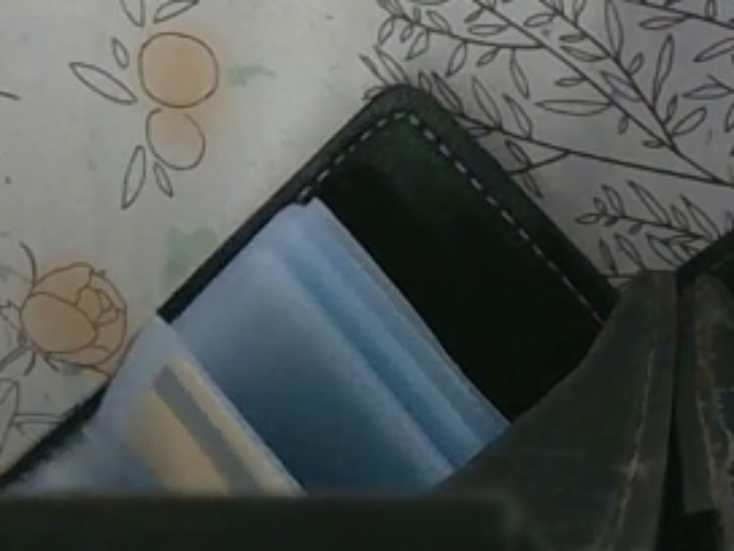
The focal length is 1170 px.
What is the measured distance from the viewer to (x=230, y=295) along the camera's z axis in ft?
0.553

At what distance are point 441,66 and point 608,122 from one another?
0.079 feet

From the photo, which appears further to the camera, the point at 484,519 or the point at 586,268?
the point at 586,268

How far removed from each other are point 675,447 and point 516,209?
0.210ft

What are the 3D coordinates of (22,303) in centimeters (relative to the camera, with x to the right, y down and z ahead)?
(-5.1, 0.4, 20.0)

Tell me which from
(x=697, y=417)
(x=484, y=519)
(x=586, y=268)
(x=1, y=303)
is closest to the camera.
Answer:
(x=484, y=519)

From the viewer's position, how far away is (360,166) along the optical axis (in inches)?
6.19

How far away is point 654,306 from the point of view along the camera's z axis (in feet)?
0.418

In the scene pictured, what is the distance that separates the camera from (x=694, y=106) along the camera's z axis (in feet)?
0.465

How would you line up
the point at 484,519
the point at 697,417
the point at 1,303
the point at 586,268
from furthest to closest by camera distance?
the point at 1,303
the point at 586,268
the point at 697,417
the point at 484,519

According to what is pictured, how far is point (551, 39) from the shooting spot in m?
0.148

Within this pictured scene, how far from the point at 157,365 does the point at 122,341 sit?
0.017m

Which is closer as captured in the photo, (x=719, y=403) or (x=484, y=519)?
(x=484, y=519)

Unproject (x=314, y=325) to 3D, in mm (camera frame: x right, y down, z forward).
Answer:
(-6, 6, 164)

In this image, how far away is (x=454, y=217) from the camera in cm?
15.4

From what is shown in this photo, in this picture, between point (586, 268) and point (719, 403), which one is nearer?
point (719, 403)

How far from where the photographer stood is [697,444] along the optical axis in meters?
0.090

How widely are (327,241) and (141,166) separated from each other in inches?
1.48

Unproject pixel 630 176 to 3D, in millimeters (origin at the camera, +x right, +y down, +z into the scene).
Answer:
(34, -12, 149)

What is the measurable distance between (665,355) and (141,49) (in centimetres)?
9.8

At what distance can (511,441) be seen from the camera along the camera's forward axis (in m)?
0.093

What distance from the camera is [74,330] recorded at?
0.647 feet
